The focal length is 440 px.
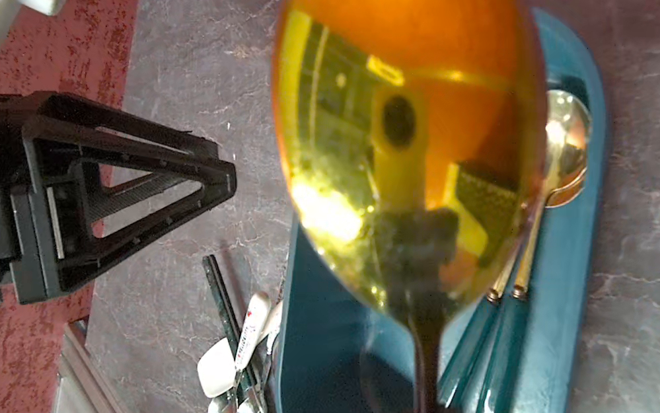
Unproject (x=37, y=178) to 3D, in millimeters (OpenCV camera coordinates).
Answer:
(-110, -11, 202)

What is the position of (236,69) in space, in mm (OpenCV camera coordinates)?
(-83, -122, 445)

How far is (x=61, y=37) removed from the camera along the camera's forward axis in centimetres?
61.4

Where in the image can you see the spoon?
(407, 69)

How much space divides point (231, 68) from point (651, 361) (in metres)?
0.406

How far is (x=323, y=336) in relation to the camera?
301 millimetres

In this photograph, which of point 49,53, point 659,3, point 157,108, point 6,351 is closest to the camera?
point 659,3

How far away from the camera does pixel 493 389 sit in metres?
0.238

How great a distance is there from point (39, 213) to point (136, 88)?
437mm

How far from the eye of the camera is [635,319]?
0.189 metres

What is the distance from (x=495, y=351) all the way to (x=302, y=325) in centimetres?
12.1

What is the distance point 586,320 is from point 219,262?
1.131 feet

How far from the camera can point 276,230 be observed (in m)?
0.399

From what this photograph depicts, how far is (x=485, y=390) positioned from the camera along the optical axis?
0.242 m

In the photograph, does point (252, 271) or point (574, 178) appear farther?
point (252, 271)

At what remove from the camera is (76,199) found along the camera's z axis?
21.7 cm

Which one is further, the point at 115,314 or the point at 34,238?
the point at 115,314

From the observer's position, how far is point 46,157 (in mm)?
205
